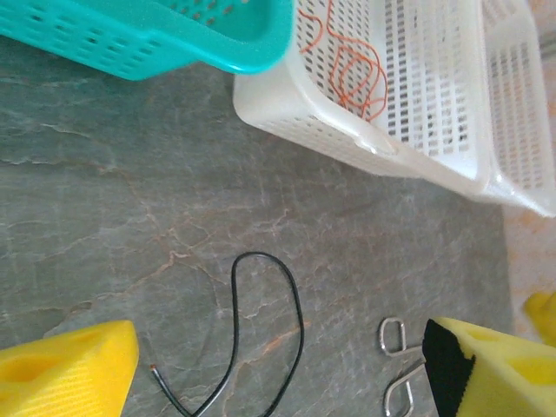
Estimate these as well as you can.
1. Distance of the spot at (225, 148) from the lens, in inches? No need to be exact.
10
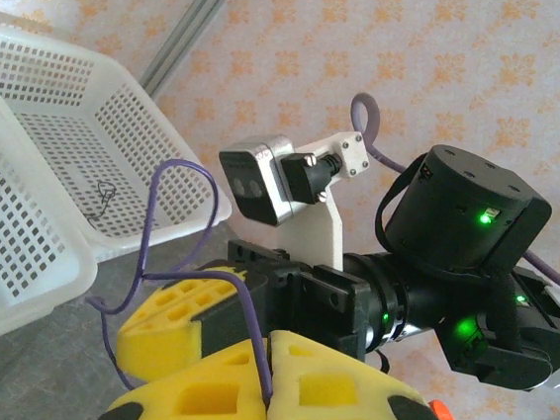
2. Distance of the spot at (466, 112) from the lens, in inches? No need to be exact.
25
